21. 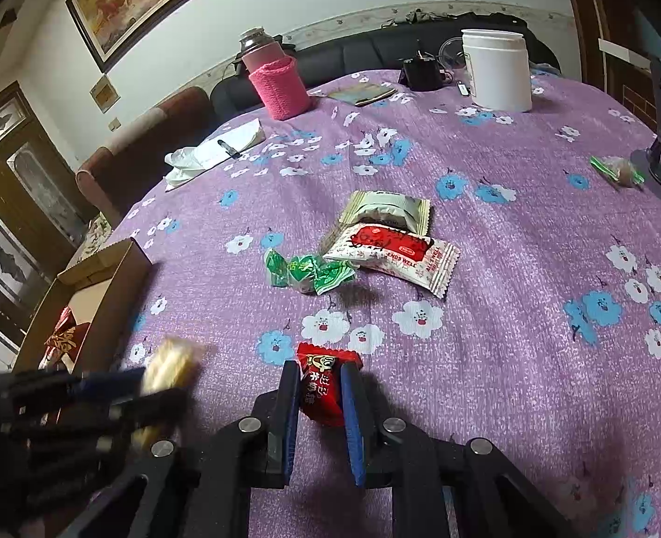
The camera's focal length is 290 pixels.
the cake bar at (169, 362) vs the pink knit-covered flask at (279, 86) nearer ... the cake bar
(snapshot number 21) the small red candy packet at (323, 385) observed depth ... 106 millimeters
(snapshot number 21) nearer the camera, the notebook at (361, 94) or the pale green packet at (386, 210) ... the pale green packet
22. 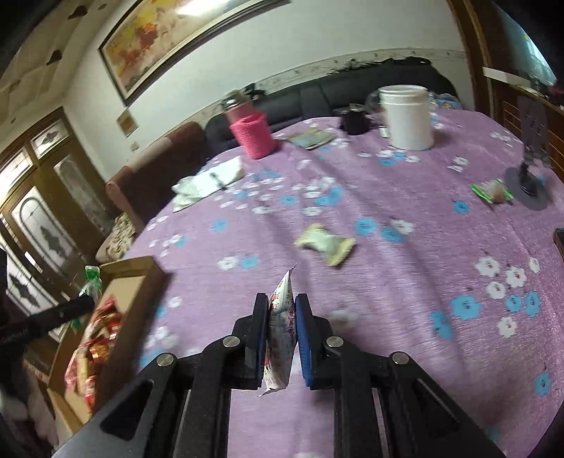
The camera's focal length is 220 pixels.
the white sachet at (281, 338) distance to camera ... 99 millimeters
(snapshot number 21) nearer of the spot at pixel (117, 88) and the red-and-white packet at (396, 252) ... the red-and-white packet at (396, 252)
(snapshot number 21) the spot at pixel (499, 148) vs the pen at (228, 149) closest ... the spot at pixel (499, 148)
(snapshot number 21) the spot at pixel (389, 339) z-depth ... 132 millimeters
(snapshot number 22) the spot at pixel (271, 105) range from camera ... 1239 millimeters
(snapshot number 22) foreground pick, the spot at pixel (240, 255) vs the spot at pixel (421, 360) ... the spot at pixel (421, 360)
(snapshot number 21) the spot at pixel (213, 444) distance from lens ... 59 millimeters
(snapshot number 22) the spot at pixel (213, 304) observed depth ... 223 millimeters
